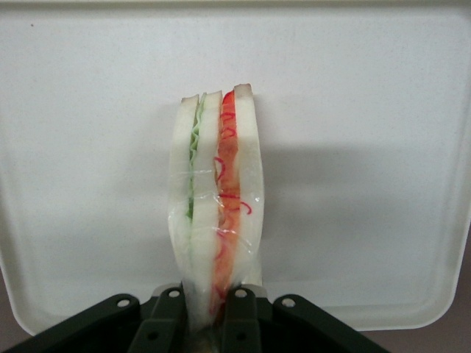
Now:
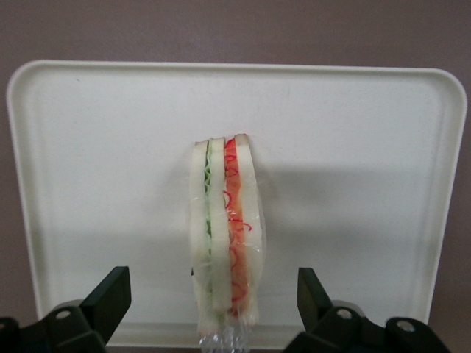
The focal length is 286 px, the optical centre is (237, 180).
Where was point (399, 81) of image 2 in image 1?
[428, 14]
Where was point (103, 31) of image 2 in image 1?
out of view
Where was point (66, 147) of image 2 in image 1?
[27, 112]
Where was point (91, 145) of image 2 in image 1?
[57, 108]
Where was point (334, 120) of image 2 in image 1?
[348, 66]
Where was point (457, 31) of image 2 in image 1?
out of view
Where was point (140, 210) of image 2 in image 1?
[122, 185]
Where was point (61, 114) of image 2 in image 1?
[16, 70]
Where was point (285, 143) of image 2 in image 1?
[291, 97]
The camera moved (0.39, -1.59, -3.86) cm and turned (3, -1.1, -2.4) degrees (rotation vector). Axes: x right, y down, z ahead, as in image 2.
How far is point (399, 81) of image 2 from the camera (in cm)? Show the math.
Same point in image 1: (428, 14)
Lens distortion: small
Corrected for the turn = (428, 14) rotated by (-3, 1.1, 2.4) degrees = (437, 39)
Disparity in y = 39 - 81 = -42 px
Pixels from centre = 39 - 180 = -141 px
Depth = (focal length · move down - pixels from centre · move ahead) / disparity = (286 · (-1.59) - (-141) · (-3.86)) / (-42) = (-454.74 - 544.26) / (-42) = -999 / (-42) = 23.8 cm
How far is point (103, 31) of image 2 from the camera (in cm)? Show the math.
Same point in image 1: out of view, so can't triangulate
Depth by eye ≈ 23.3 cm
